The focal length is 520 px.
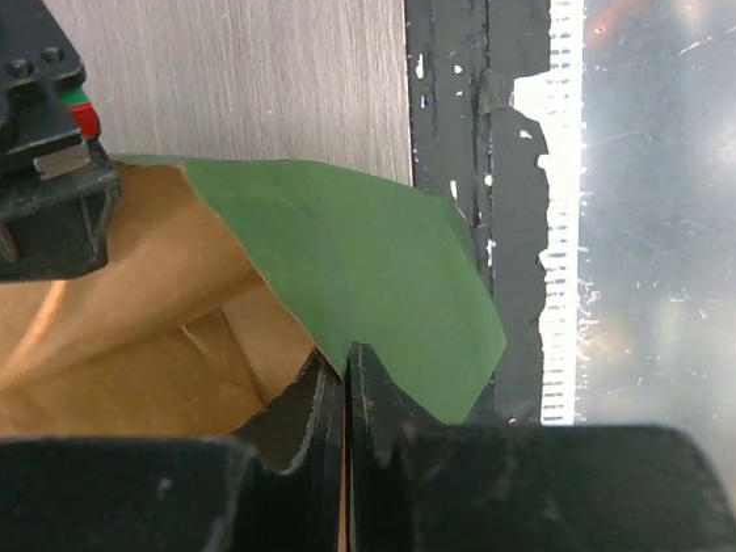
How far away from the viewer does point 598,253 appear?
16.34 inches

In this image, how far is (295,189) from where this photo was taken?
16.6cm

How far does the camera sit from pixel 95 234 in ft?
0.510

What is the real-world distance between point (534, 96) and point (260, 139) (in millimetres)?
212

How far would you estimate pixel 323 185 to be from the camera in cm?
18.6

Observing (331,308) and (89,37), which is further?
(89,37)

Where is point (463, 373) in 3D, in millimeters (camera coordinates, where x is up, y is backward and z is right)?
(-43, -228, 42)

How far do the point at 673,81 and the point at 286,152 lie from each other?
29.6cm

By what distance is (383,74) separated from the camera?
392 millimetres

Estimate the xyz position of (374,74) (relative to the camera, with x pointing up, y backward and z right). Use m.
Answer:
(0.153, -0.392, 0.005)

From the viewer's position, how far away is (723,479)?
0.457 m

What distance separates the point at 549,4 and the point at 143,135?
0.322m

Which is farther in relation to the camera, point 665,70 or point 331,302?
point 665,70

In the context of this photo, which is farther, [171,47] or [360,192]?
[171,47]

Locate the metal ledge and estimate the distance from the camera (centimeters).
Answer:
(671, 228), 40.9 centimeters

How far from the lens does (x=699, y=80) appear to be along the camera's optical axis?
385mm

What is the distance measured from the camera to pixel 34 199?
0.124 m
